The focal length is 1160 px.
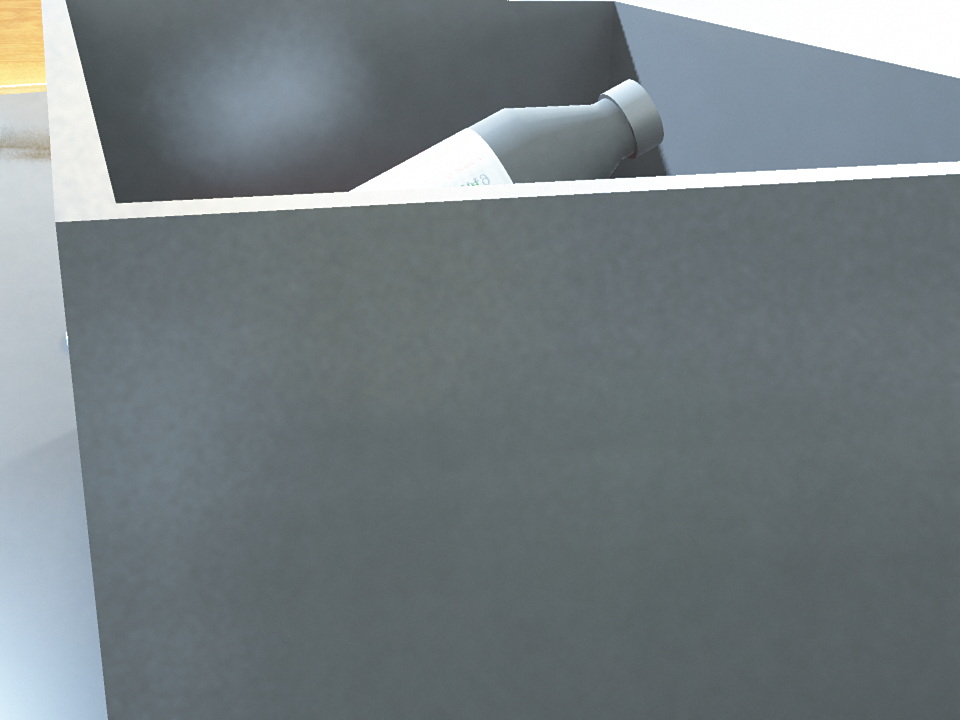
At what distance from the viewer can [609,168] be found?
1.556 feet

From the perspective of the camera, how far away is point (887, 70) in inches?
16.71

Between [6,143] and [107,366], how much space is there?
1164 millimetres

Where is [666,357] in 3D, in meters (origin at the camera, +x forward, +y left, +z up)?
(0.243, -0.039, 0.001)

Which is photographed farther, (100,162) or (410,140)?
(410,140)

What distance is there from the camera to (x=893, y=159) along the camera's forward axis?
426 mm

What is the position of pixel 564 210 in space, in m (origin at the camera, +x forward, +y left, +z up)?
(0.222, -0.016, 0.029)

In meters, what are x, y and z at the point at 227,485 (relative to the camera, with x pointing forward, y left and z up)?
(0.220, 0.048, -0.024)

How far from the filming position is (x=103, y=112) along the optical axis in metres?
0.557

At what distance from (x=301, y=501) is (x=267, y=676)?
4.1 centimetres

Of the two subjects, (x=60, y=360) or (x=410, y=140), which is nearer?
(x=410, y=140)

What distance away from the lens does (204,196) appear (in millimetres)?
588

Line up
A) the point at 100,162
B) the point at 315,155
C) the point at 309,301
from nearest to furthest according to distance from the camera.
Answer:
1. the point at 309,301
2. the point at 100,162
3. the point at 315,155

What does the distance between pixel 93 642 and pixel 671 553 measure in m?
0.272

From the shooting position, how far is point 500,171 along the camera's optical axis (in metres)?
0.448

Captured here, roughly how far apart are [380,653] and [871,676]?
137 mm

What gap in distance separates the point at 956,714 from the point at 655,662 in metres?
0.104

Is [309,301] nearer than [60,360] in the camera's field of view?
Yes

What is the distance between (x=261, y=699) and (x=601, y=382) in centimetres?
9.6

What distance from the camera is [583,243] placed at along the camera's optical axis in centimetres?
22.6

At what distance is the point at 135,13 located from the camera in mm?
546

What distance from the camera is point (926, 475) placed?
0.925 feet

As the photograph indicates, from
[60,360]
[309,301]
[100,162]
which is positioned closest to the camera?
[309,301]
